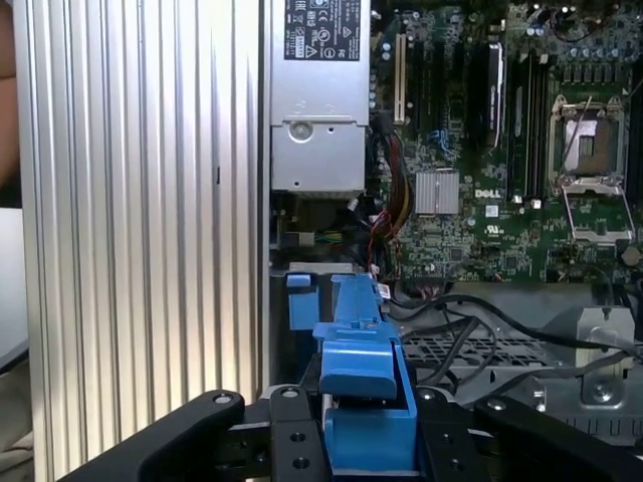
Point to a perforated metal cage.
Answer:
[481,349]

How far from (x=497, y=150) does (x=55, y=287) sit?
0.49 meters

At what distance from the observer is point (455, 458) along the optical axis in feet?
0.27

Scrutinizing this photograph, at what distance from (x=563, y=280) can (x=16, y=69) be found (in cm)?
61.9

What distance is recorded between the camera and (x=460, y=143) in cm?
40.6

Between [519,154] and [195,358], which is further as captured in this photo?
[195,358]

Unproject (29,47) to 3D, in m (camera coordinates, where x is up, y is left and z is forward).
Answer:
(0.210, 0.307, 0.415)

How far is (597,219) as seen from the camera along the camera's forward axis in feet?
1.35

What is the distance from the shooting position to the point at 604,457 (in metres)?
0.08

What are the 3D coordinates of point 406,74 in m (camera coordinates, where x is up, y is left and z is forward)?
(0.172, -0.086, 0.397)

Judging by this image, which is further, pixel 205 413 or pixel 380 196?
pixel 380 196

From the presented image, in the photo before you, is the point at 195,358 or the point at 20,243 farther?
the point at 20,243

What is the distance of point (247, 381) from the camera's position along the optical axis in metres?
0.43

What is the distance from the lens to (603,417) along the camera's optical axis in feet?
1.12

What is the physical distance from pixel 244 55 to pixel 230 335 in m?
0.30

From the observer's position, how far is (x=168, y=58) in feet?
1.36

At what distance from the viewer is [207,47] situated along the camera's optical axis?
415 millimetres

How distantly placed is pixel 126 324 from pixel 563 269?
1.540ft
